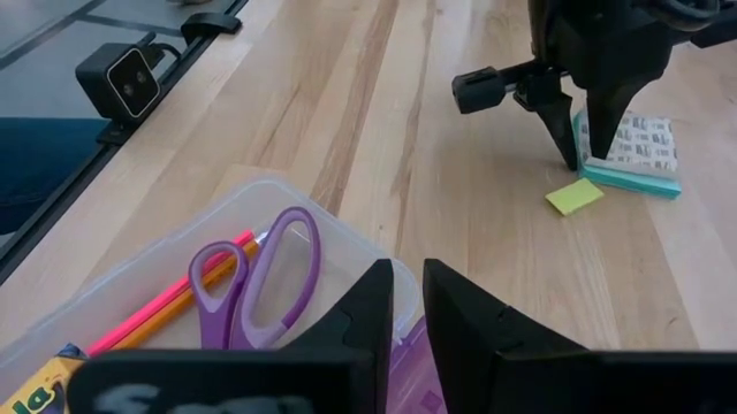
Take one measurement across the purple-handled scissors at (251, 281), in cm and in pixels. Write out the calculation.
Actual span ≈ 7.1 cm
Edges: (194, 292), (318, 270)
Span in the image = √((318 - 194)² + (292 - 270)²) = 126 px
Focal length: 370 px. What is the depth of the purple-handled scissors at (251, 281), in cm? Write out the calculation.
Depth = focal length × actual span / span in the image = 370 × 7.1 / 126 = 20.8 cm
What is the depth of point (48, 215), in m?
0.253
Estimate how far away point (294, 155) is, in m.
0.299
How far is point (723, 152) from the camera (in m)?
0.331
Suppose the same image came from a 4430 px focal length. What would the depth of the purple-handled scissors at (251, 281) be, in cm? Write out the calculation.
Depth = focal length × actual span / span in the image = 4430 × 7.1 / 126 = 249.6 cm
